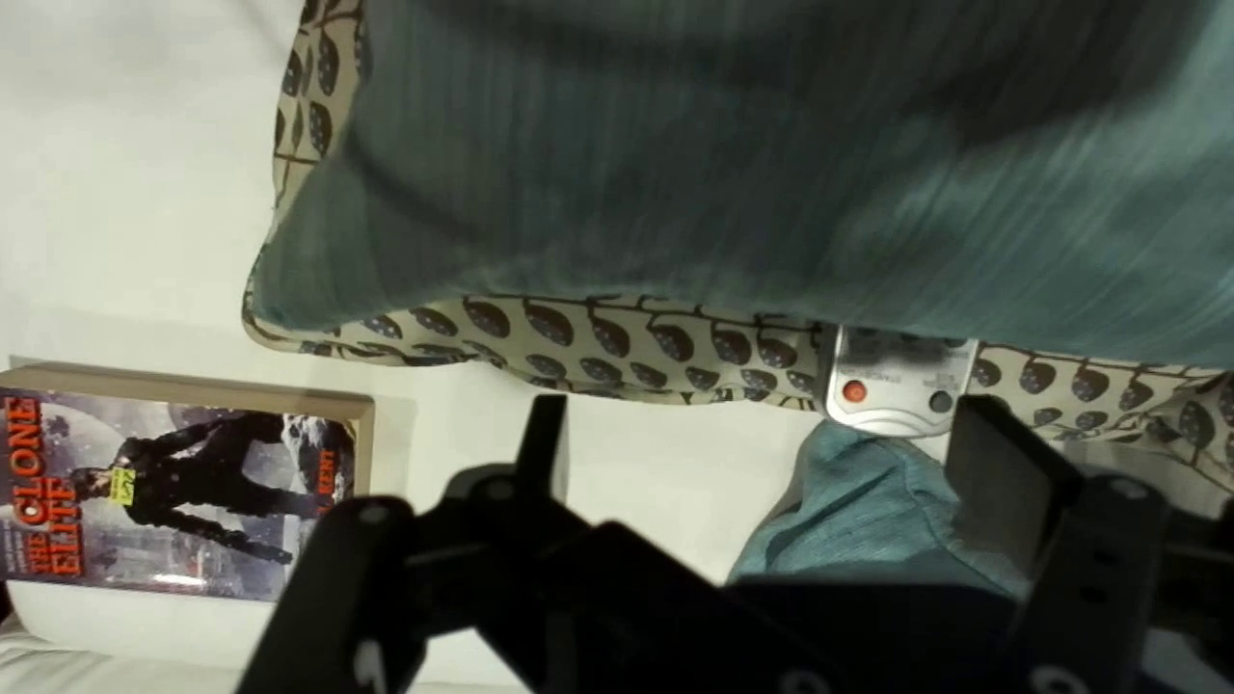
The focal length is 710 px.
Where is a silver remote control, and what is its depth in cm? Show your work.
Position in the image: (897, 389)
Opposite edges: (829, 377), (962, 391)
Apparent size = sqrt((962 - 829)^2 + (391 - 377)^2) = 134 px
True size: about 4.4 cm
Distance = focal length * true size / apparent size = 710 * 4.4 / 134 = 23.3 cm
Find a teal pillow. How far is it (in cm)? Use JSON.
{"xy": [722, 182], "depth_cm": 11.8}
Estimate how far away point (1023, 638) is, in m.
0.07
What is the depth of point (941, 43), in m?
0.10
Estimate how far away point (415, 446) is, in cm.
37.7
